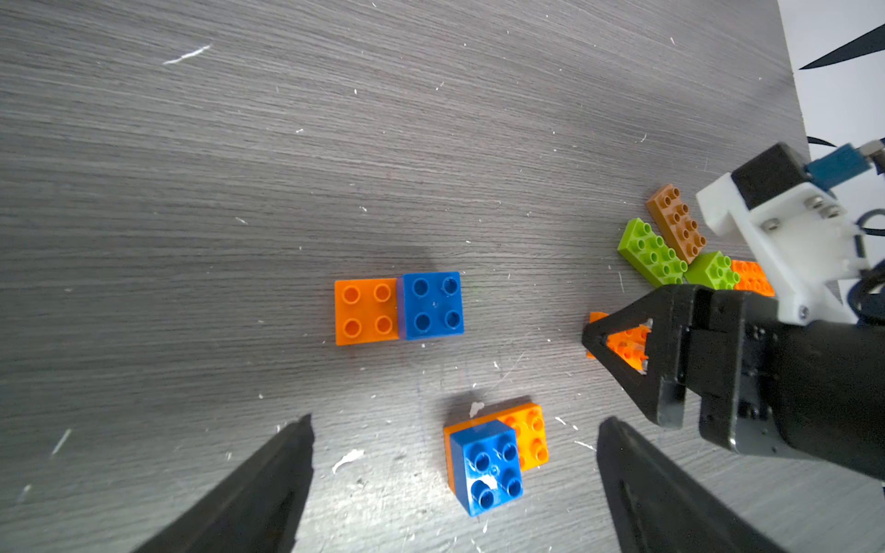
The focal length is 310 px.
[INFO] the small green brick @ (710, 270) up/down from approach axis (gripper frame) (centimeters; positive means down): 3.7
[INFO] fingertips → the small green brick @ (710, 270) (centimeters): 29.6
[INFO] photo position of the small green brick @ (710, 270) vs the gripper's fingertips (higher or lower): higher
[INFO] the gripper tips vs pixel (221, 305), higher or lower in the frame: lower
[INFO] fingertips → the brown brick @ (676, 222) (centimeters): 28.1
